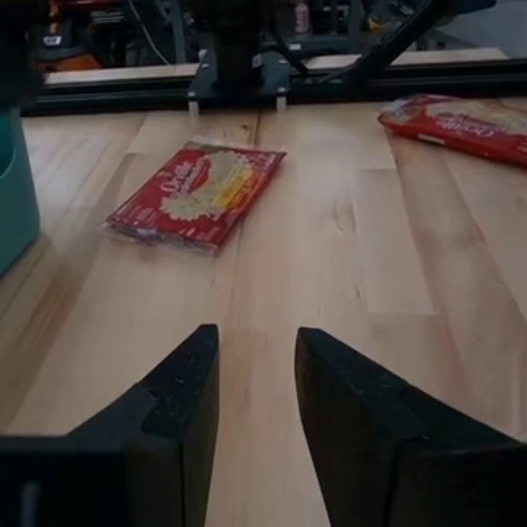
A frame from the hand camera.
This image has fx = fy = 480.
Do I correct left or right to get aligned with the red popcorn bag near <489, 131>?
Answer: right
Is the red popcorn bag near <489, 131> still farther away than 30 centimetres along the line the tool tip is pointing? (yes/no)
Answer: yes
